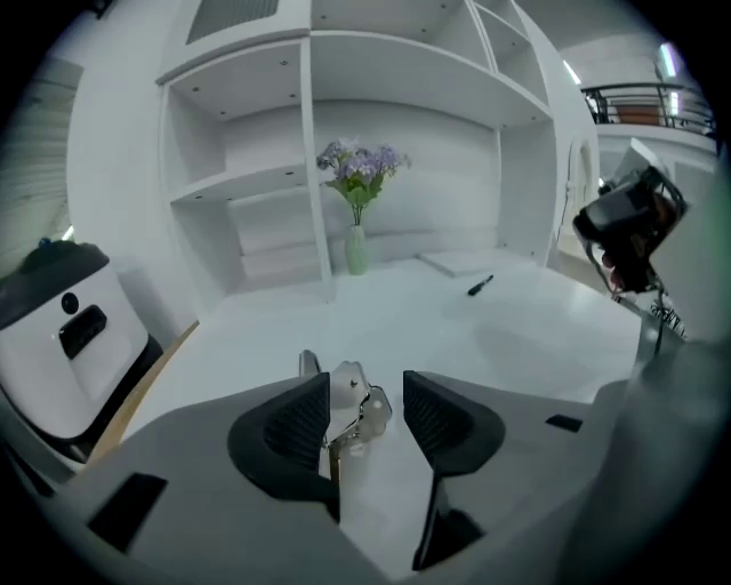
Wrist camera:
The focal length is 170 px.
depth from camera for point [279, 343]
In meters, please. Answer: Approximately 0.240 meters.
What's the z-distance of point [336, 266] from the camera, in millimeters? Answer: Approximately 539 millimeters.
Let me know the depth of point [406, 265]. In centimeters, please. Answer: Approximately 51.5 centimeters.
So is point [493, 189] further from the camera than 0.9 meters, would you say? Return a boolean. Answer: False
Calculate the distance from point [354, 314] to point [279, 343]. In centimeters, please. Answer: Approximately 13.2 centimeters.
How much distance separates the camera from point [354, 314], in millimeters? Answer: Approximately 300 millimeters.
